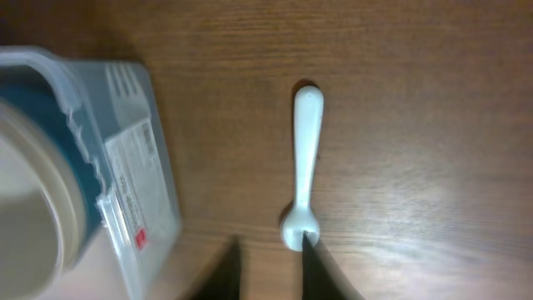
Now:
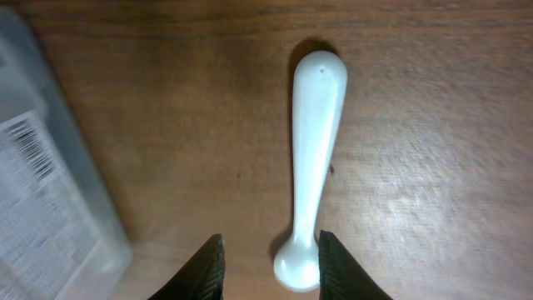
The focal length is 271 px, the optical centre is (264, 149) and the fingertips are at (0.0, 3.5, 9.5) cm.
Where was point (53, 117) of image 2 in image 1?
[154, 123]
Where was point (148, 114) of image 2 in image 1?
[207, 123]
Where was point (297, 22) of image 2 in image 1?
[296, 71]
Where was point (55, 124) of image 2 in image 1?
[155, 127]
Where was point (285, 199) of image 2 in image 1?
[289, 179]
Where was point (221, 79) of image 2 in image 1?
[253, 102]
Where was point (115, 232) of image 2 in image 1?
[174, 206]
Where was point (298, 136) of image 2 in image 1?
[297, 134]
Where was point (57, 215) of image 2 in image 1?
[154, 180]
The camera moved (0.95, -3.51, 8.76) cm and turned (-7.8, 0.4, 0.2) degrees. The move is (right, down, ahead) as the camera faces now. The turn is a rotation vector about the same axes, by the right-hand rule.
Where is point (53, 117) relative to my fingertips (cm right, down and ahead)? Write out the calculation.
In image 1: (154, 123)
Lens distortion: small
With the camera's turn undone = (154, 123) rotated by (7.8, -0.4, -0.2) degrees = (149, 85)
Disparity in x = 149 - 53 = 96 px
Pixels from centre = 149 - 264 = -115 px
Depth = (focal length * move right - pixels from centre * move ahead) / disparity = (271 * 0.95 - (-115) * 8.76) / 96 = (257.45 - (-1007.4)) / 96 = 1264.85 / 96 = 13.2 cm
Right of the camera = (x - centre x) * depth / focal length = (53 - 264) * 13.2 / 271 = -10.3 cm
Down from the camera = (y - centre y) * depth / focal length = (117 - 149) * 13.2 / 271 = -1.6 cm
Offset = (right, down, depth) - fingertips = (-10.3, -1.6, 13.2) - (0.0, 3.5, 9.5) = (-10.3, -5.1, 3.7) cm
Between the fingers? no
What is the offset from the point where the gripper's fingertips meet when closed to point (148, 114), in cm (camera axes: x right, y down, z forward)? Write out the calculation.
In image 1: (207, 123)
Lens distortion: small
With the camera's turn undone = (207, 123) rotated by (7.8, -0.4, -0.2) degrees = (204, 85)
Disparity in x = 204 - 148 = 56 px
Pixels from centre = 204 - 264 = -60 px
Depth = (focal length * move right - pixels from centre * move ahead) / disparity = (271 * 0.95 - (-60) * 8.76) / 56 = (257.45 - (-525.6)) / 56 = 783.05 / 56 = 14.0 cm
Right of the camera = (x - centre x) * depth / focal length = (148 - 264) * 14.0 / 271 = -6.0 cm
Down from the camera = (y - centre y) * depth / focal length = (114 - 149) * 14.0 / 271 = -1.8 cm
Offset = (right, down, depth) - fingertips = (-6.0, -1.8, 14.0) - (0.0, 3.5, 9.5) = (-6.0, -5.3, 4.5) cm
Between the fingers? no
